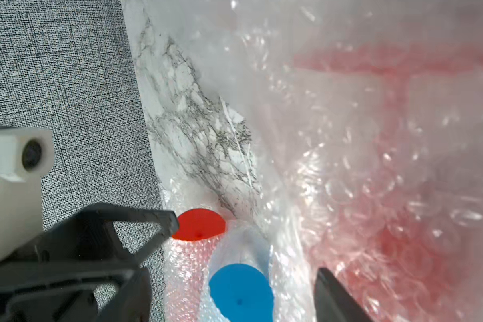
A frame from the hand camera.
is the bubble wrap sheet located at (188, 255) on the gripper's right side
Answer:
no
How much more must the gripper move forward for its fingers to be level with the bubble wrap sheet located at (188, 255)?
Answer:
about 15.7 cm
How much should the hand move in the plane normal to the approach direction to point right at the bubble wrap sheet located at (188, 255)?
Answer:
left: 5.4 cm, then down: 16.9 cm
